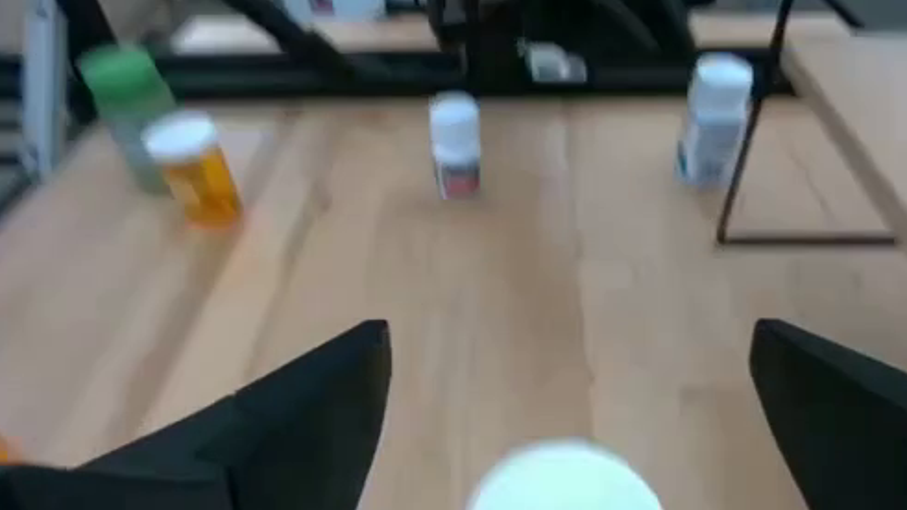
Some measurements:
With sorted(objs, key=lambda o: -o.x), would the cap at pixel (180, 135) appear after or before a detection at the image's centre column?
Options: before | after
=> after
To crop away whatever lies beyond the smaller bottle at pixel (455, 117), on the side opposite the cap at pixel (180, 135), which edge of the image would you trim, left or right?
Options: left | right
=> right
